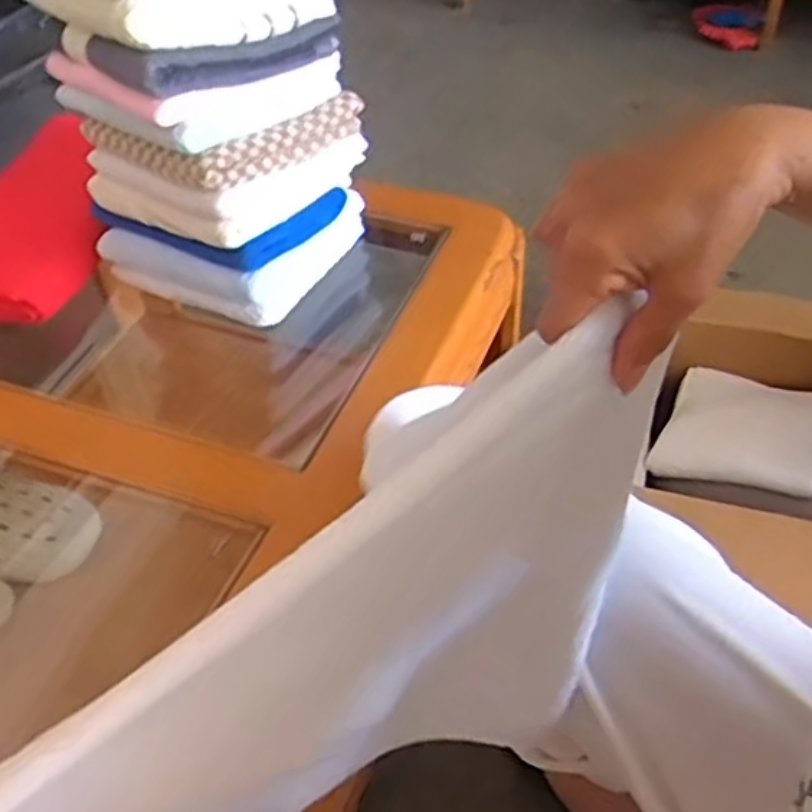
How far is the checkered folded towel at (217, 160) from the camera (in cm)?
74.0
